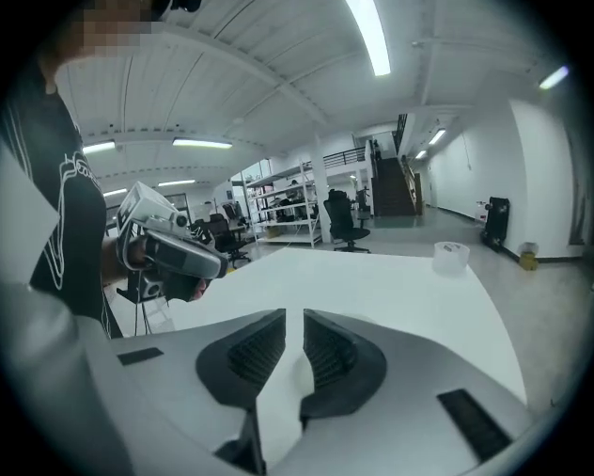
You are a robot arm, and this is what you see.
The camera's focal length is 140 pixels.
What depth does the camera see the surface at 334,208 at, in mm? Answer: 2211 mm
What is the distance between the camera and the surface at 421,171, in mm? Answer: 3850 mm
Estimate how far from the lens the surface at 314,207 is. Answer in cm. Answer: 324.6 cm
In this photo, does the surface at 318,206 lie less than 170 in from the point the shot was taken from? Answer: yes
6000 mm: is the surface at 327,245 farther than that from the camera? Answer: no
